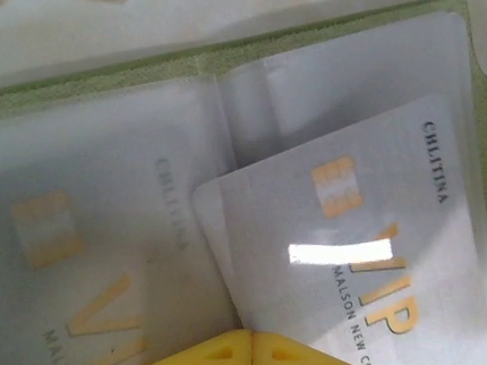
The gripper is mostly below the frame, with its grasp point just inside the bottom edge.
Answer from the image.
(1) what's the side-to-side gap from the fingers to the pale credit card at [340, 236]
I need it in meters.
Solution: right: 0.02 meters
(2) camera view, up or down, to get the fingers pointed at the pale credit card at [340, 236]
Solution: up
(3) What is the forward (approach-axis) distance from the jaw tips to the pale credit card at [340, 236]? I need it in meters.
Solution: 0.01 meters
